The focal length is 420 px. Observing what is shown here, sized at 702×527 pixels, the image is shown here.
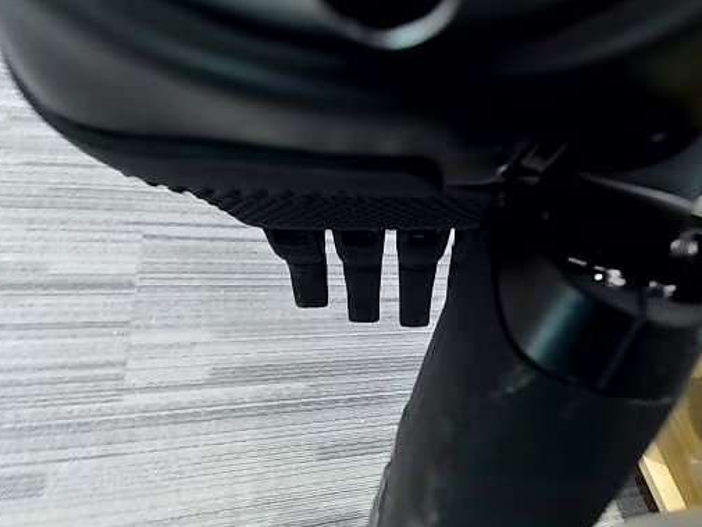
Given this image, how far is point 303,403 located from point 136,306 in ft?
0.94

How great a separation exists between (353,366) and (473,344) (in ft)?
1.97

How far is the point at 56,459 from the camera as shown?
1.704 ft

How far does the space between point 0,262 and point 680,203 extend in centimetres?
82.7

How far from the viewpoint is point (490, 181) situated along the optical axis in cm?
5.9

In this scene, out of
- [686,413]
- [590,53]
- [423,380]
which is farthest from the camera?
[686,413]

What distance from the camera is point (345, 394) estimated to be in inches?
24.21

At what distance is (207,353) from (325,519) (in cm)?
28.2

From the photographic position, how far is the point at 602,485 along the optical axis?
6.0 centimetres

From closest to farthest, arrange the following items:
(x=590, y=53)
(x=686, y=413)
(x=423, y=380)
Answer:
(x=590, y=53)
(x=423, y=380)
(x=686, y=413)

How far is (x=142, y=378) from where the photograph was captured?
1.946 feet

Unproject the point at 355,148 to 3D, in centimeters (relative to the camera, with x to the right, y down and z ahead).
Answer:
(0.1, -1.5, 5.8)

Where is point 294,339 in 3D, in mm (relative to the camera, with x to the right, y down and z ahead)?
(-87, 119, 660)

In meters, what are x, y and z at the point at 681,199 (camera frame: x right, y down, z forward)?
(0.047, -0.009, 0.056)

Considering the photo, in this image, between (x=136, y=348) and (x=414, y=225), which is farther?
(x=136, y=348)

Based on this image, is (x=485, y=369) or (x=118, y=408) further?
(x=118, y=408)

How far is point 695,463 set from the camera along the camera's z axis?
1.623ft

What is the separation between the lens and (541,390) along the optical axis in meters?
0.06

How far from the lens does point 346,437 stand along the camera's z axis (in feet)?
1.89

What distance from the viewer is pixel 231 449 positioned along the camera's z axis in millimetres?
549

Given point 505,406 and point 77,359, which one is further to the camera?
point 77,359

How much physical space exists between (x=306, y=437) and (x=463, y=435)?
1.808 ft
